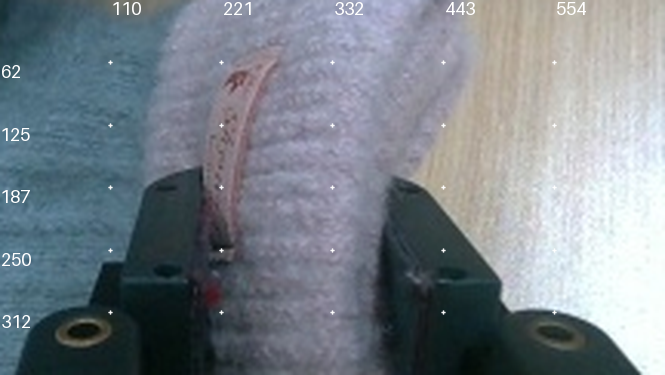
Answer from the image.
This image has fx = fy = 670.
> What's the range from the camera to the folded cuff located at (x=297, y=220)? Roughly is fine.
roughly 0.09 m
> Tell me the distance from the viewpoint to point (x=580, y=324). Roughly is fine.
roughly 0.08 m
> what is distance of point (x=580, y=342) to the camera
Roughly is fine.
roughly 0.07 m
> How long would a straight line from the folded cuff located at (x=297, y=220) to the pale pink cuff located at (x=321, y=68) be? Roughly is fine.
roughly 0.02 m
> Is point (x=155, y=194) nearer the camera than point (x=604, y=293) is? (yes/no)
yes
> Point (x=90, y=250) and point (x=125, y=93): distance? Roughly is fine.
roughly 0.04 m
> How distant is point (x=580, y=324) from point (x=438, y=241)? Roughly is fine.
roughly 0.02 m
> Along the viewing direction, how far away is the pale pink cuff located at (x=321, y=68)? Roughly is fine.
roughly 0.10 m
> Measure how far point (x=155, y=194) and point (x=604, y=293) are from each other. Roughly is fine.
roughly 0.09 m
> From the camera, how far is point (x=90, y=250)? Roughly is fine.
roughly 0.12 m
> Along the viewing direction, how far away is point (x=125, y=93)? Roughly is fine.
roughly 0.14 m
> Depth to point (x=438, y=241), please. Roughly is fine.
roughly 0.09 m
